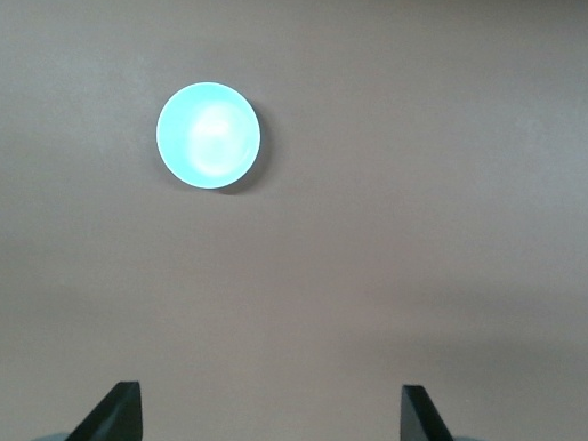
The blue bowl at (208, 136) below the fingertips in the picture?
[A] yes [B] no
[B]

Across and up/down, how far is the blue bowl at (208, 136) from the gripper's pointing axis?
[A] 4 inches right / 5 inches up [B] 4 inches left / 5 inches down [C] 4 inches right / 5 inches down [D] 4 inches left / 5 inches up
[D]

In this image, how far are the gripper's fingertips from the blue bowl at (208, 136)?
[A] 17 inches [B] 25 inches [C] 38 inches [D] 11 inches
[A]

